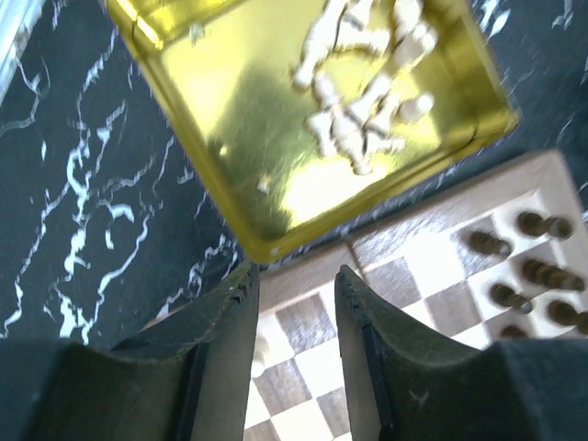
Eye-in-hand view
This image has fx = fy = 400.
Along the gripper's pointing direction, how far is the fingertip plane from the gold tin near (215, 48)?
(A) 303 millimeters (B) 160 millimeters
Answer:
(B)
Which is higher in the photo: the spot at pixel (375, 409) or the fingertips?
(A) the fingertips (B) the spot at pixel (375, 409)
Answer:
(A)
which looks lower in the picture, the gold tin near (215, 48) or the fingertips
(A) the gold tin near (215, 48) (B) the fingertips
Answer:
(B)
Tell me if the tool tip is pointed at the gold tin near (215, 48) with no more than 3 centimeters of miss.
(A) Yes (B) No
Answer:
(B)
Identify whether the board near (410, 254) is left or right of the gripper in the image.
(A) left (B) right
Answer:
(B)
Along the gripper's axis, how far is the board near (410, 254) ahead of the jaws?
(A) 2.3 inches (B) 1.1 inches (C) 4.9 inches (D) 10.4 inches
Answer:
(A)
